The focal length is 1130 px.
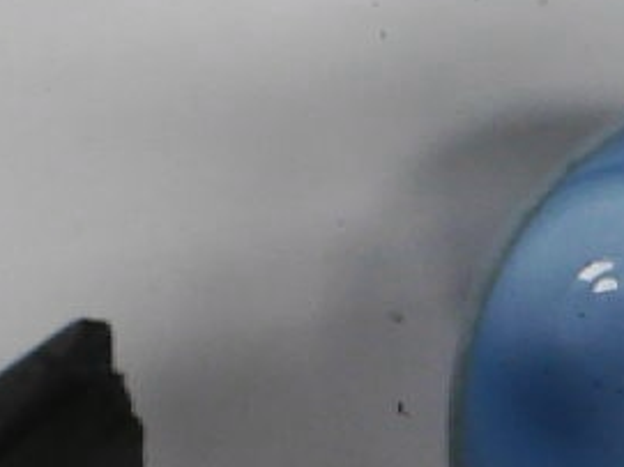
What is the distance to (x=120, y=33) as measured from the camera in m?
0.197

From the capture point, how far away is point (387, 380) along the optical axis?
19.7 cm

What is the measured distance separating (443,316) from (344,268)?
1.9 centimetres

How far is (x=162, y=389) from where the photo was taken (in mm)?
198

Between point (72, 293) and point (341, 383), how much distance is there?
48 mm

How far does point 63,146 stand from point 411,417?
75 mm

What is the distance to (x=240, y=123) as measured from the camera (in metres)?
0.197

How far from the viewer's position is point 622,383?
193mm

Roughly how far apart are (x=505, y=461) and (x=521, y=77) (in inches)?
2.59

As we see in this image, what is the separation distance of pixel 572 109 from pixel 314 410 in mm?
69

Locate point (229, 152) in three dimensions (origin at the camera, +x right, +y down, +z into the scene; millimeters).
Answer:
(-14, -14, 197)

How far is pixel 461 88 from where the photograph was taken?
19.5 cm

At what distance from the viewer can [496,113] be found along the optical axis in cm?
19.5

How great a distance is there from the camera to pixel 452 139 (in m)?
0.196

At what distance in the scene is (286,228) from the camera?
19.7cm

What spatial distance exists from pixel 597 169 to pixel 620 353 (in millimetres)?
33

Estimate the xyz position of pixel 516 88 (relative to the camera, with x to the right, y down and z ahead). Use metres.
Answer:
(0.036, -0.025, 0.195)

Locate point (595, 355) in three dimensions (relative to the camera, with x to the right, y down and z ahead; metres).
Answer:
(0.049, 0.021, 0.193)
